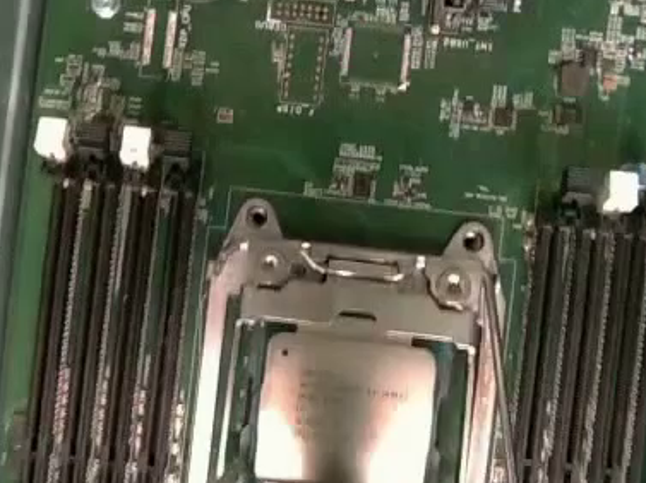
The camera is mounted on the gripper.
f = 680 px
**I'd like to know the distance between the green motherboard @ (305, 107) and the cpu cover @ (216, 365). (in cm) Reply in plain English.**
approx 7.1 centimeters

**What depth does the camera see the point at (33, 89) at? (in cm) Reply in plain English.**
The camera is 17.6 centimeters from the point at (33, 89).

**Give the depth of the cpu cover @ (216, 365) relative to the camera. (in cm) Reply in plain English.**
17.2 centimeters.

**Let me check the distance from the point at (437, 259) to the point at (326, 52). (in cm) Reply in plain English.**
About 6.1 centimeters apart.

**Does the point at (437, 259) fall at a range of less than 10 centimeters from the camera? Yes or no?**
no

